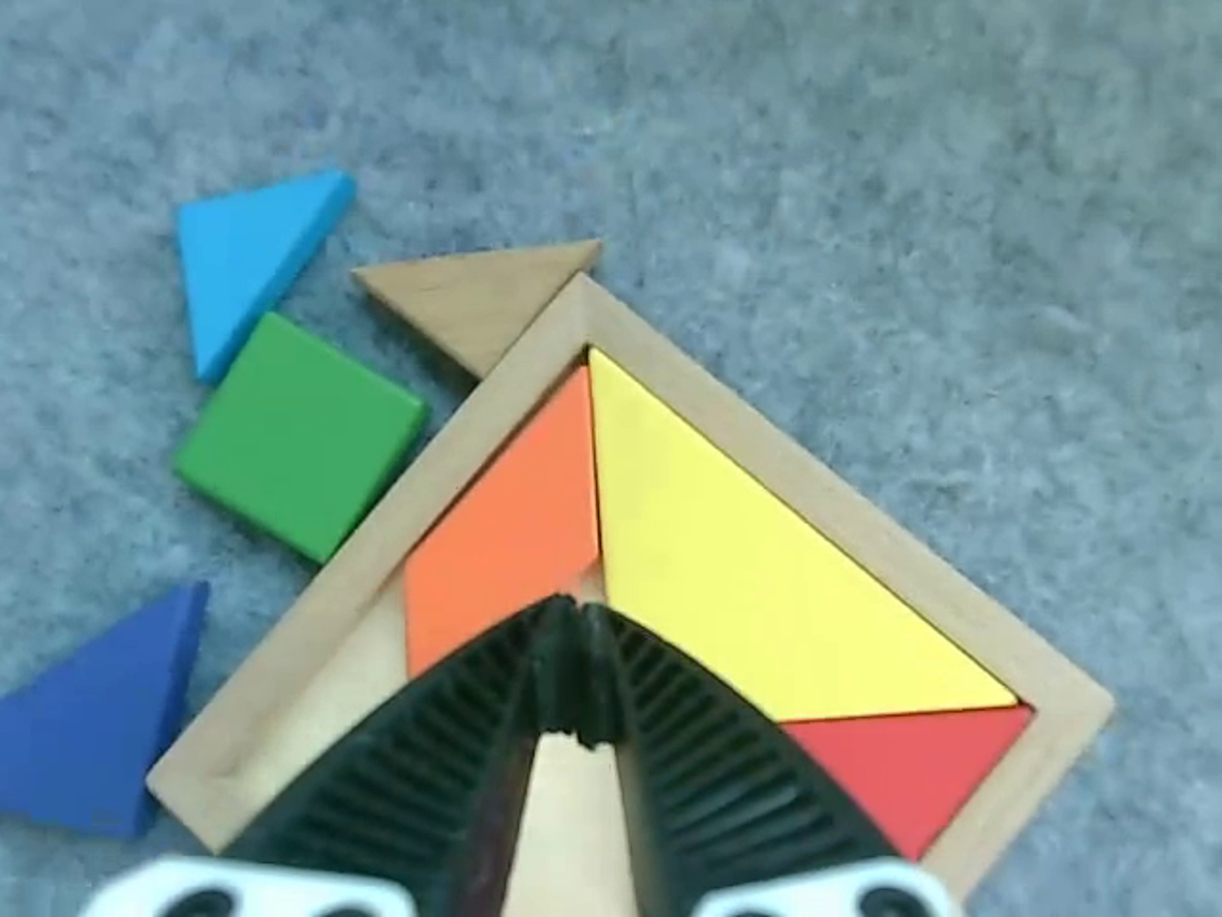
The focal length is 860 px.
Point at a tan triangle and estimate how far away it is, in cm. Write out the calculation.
Position in the image: (472, 300)
Opposite edges: (476, 252), (490, 370)
Span in the image = sqrt((490 - 476)^2 + (370 - 252)^2) = 119 px
Real span: about 2.2 cm
Distance from the camera = focal length * real span / span in the image = 860 * 2.2 / 119 = 15.9 cm
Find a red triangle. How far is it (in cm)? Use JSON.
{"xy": [909, 768], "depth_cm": 14.4}
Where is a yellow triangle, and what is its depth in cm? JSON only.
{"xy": [711, 562], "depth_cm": 15.1}
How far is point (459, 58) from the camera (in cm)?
17.5
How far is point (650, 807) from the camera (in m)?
0.087
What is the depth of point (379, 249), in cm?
17.1
